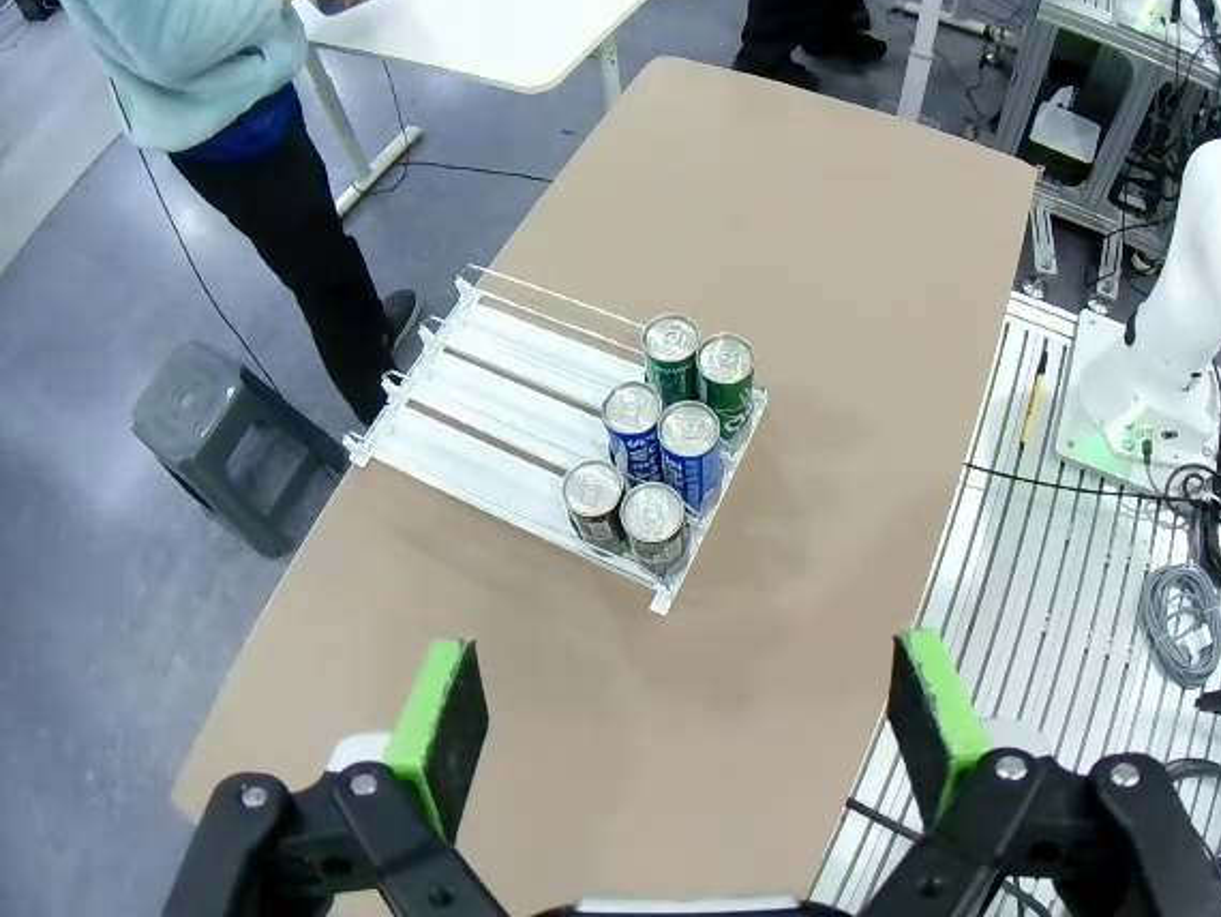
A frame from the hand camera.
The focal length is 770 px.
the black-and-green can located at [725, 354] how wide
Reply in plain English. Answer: From the image, the width of the black-and-green can located at [725, 354] is estimated at 46 millimetres.
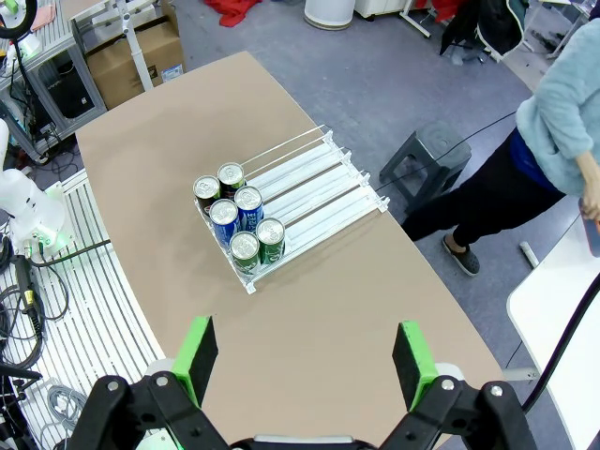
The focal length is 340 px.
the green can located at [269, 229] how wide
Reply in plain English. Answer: From the image, the width of the green can located at [269, 229] is estimated at 45 millimetres.
